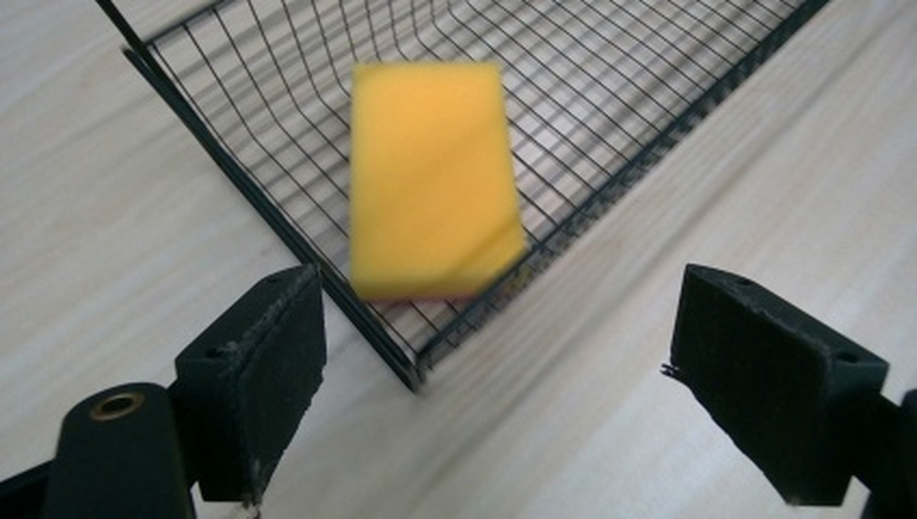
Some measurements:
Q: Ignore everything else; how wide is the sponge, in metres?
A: Looks like 0.067 m.
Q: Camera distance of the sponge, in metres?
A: I'd say 0.194 m.
